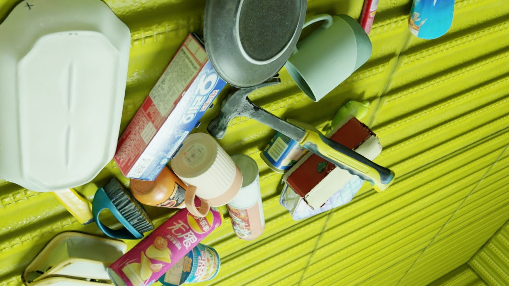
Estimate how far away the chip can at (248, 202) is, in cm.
88.2
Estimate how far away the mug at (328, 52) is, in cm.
67.2
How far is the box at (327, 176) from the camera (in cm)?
83.5
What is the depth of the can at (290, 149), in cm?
84.6
